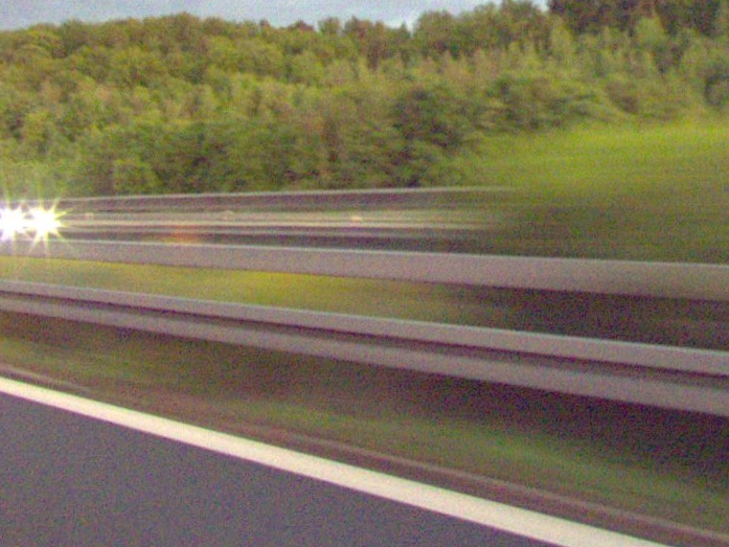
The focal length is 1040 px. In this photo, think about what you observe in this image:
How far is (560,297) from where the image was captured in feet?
21.6

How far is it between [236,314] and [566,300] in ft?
8.96

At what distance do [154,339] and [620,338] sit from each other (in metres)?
5.27

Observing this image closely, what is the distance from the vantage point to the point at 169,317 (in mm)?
8915

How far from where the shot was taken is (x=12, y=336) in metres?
12.2

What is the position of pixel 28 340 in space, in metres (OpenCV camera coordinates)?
(-3.65, 0.69, 12.11)

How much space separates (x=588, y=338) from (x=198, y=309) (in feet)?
10.2

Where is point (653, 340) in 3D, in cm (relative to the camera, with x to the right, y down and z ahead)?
(188, 42, 665)

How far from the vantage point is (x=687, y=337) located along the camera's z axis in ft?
18.6

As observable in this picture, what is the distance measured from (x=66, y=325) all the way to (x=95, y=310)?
1.42 meters

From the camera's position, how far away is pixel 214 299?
10.1 metres

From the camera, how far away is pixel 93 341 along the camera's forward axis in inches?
427

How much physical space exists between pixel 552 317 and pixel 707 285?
6.99 feet

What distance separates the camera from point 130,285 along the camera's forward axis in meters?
10.2

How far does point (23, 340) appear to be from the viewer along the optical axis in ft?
39.8

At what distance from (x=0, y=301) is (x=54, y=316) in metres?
1.37

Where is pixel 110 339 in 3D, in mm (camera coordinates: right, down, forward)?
(-2428, 608, 10583)

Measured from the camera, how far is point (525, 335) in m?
7.70
